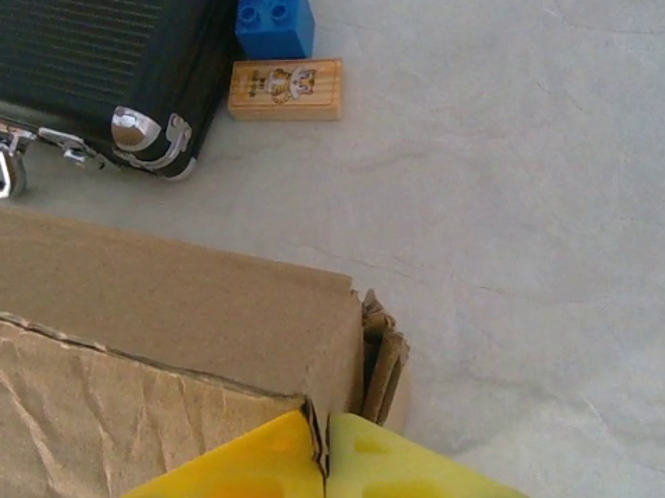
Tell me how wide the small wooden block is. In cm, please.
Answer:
3.1 centimetres
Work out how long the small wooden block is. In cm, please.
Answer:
6.0 centimetres
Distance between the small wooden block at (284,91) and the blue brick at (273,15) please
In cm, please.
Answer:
3.8 centimetres
